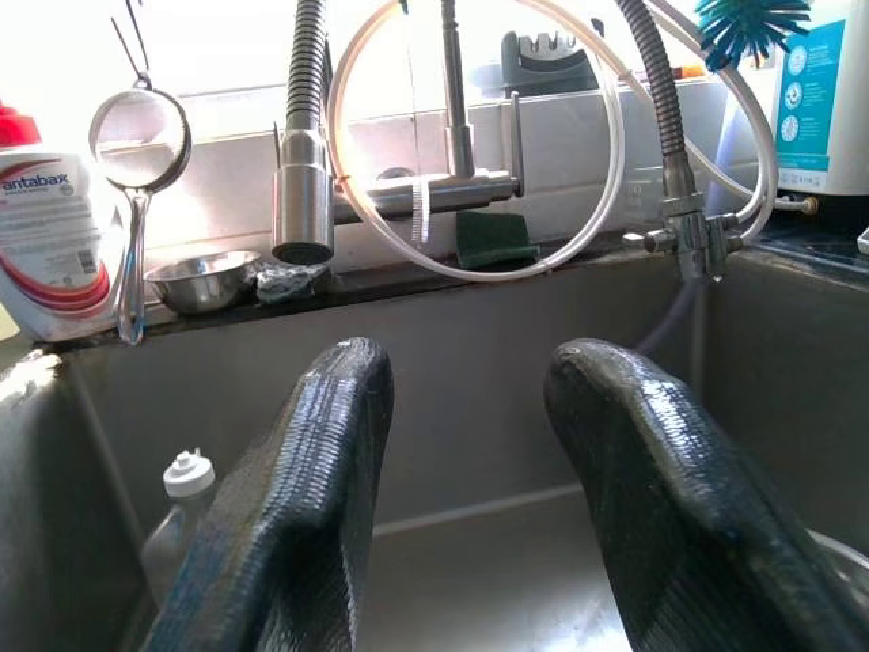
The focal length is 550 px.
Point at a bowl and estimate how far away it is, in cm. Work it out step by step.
Position in the image: (204, 284)
Edges: (156, 292), (254, 275)
Apparent size = √((254 − 156)² + (292 − 275)²) = 99 px
Real size ≈ 6.7 cm
Depth = focal length × real size ÷ apparent size = 550 × 6.7 ÷ 99 = 37.2 cm
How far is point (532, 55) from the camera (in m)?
0.463
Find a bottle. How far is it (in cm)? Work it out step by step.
Position in the image: (188, 478)
Edges: (155, 601), (198, 450)
Apparent size = √((198 − 155)² + (601 − 450)²) = 157 px
Real size ≈ 8.8 cm
Depth = focal length × real size ÷ apparent size = 550 × 8.8 ÷ 157 = 30.8 cm
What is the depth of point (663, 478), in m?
0.061
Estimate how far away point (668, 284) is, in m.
0.431
